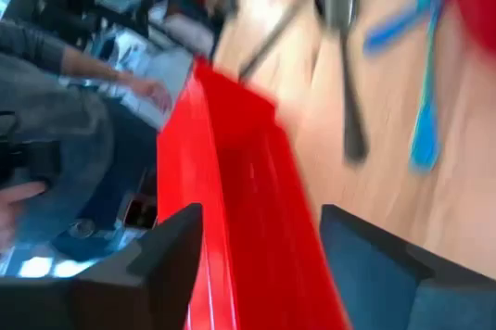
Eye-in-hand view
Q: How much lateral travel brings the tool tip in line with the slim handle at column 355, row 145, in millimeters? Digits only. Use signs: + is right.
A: +87
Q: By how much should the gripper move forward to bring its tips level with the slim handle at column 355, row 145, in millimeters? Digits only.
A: 141
